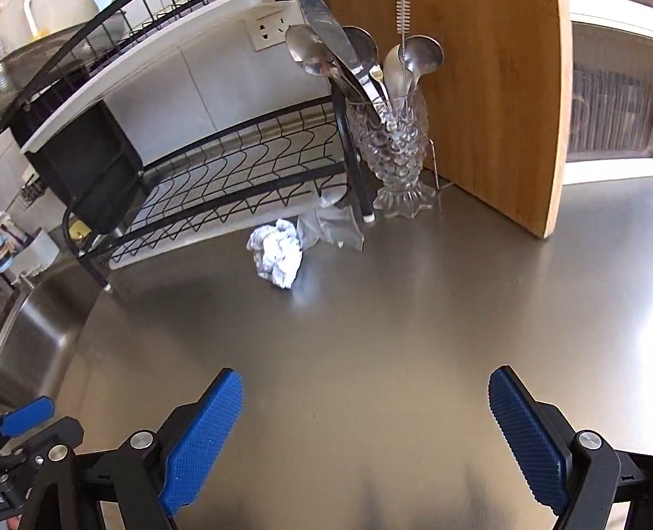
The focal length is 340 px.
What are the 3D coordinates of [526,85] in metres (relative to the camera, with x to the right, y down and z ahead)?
(0.142, -0.136, 0.187)

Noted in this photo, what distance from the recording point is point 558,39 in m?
0.138

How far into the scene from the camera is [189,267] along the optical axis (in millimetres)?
395

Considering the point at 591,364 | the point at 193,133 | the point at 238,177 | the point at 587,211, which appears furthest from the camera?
the point at 193,133

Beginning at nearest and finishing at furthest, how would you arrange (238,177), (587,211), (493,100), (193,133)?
(493,100), (587,211), (238,177), (193,133)

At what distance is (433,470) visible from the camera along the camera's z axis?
16.7cm

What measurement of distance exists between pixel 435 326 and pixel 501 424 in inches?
5.97

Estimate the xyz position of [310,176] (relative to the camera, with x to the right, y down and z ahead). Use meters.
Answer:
(-0.016, -0.081, 0.301)

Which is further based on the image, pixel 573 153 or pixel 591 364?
pixel 573 153

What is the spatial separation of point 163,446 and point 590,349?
10.09 inches

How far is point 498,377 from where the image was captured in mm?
96

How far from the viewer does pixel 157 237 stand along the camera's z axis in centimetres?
40.5

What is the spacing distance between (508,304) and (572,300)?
5.6 cm

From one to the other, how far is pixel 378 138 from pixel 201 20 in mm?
192

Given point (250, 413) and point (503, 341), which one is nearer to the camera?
point (503, 341)

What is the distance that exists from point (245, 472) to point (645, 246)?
405 mm

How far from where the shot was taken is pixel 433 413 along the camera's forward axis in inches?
7.62

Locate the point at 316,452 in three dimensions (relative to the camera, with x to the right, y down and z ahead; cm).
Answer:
(-0.9, 12.5, 19.8)

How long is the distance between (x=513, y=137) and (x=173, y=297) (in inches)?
15.25

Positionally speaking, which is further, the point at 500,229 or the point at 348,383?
the point at 500,229

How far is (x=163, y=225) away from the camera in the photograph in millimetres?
342

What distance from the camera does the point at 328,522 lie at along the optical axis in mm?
161

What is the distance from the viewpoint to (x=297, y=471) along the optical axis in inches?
7.56
